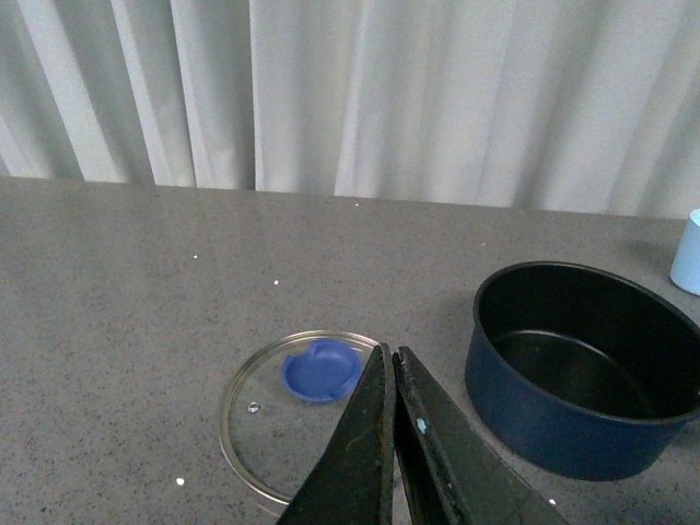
[request] Work out how far the spot at pixel 24,494 is from the camera's viewpoint.
[reply] Approx. 0.298m
[request] From where this photo was taken, how far away is the spot at pixel 434,222?
[reply] Approx. 0.638m
[request] What is the depth value of the spot at pixel 225,89?
[reply] Approx. 0.625m
[request] Now find how far the spot at pixel 651,434 is from the spot at pixel 574,111.
[reply] Approx. 0.476m
[request] Find the depth of the spot at pixel 254,193.
[reply] Approx. 0.723m
[request] In terms of distance from the camera, does the spot at pixel 651,434 exceed the spot at pixel 412,108? (yes/no)
[reply] No
